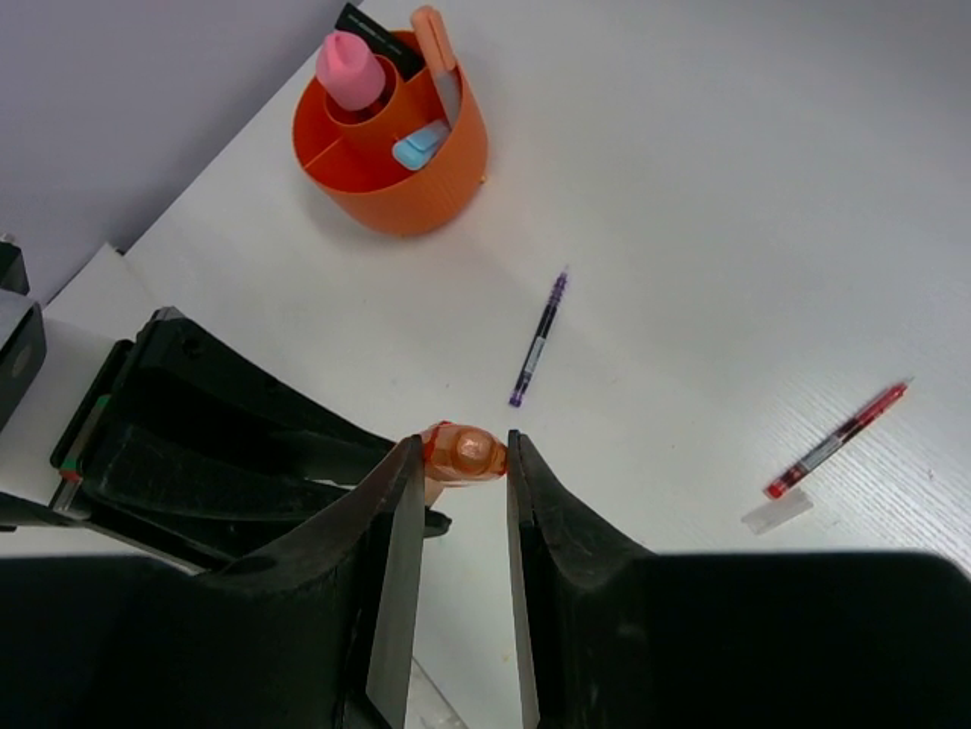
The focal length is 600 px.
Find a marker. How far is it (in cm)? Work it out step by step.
Pixel: (877, 406)
Edge pixels: (769, 495), (910, 379)
Size in pixels = √((910 - 769)² + (495 - 379)²) = 183 px
Real size ≈ 12.3 cm
Distance from the camera = focal length × real size / size in pixels = 600 × 12.3 / 183 = 40.3 cm
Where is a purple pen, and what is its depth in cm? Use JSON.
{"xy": [540, 334], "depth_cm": 47.9}
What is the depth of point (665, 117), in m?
0.50
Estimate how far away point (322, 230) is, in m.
0.57
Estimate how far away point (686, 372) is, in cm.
44.5
